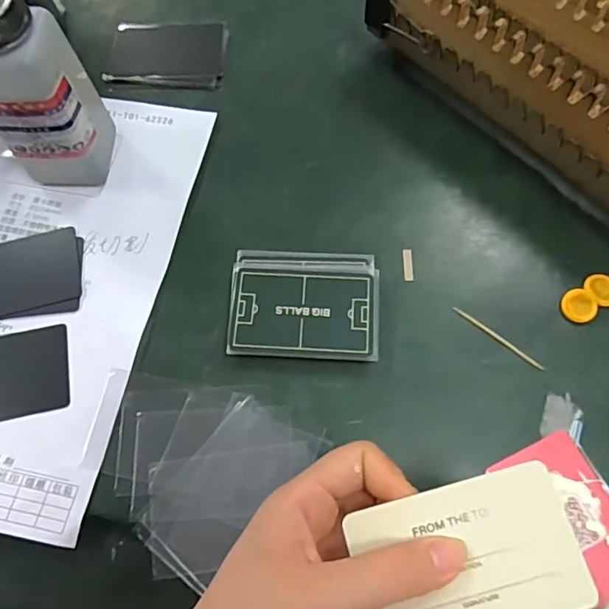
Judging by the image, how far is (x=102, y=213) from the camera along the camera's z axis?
1.183ft

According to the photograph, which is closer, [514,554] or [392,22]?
[514,554]

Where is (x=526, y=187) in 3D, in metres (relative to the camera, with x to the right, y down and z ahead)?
(0.151, -0.079, 0.354)

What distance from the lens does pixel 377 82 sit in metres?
0.393

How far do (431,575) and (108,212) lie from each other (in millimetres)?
297

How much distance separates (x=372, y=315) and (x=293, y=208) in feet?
0.316

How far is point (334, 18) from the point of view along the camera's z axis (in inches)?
16.50

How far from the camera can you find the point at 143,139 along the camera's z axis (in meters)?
0.382

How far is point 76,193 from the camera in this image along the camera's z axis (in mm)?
367

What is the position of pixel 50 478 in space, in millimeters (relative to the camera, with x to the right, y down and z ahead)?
(-142, 97, 292)

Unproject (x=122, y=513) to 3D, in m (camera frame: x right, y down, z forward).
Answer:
(-0.099, 0.114, 0.285)

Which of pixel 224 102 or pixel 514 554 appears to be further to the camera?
pixel 224 102

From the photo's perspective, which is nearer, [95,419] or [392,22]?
[95,419]

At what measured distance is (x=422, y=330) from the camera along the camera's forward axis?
12.52 inches

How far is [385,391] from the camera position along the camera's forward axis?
0.303 meters

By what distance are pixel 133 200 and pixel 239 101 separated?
0.109 meters

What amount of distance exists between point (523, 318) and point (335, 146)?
174mm

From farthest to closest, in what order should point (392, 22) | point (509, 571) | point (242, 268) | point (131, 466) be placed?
point (392, 22) → point (242, 268) → point (131, 466) → point (509, 571)

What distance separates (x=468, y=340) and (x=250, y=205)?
0.546ft

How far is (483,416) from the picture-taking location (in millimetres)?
296

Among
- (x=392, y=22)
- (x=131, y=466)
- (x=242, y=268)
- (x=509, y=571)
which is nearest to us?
(x=509, y=571)

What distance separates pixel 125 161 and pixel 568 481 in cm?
35.3

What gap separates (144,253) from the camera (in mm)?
346
